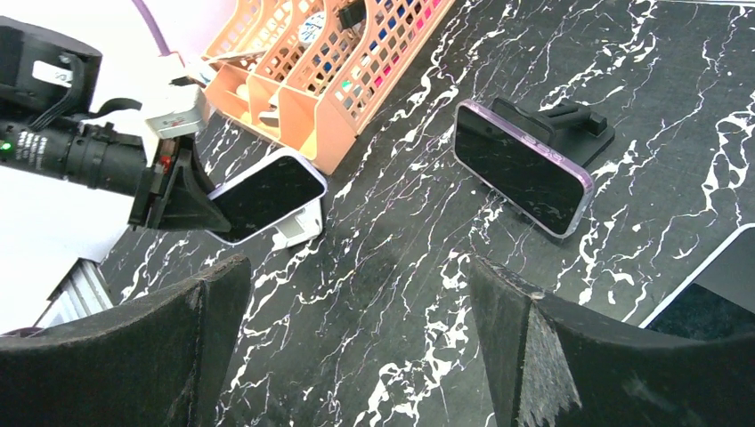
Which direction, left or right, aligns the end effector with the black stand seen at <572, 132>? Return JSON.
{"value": "right"}
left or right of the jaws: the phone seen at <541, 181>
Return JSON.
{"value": "right"}
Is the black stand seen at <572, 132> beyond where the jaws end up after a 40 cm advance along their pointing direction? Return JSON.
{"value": false}
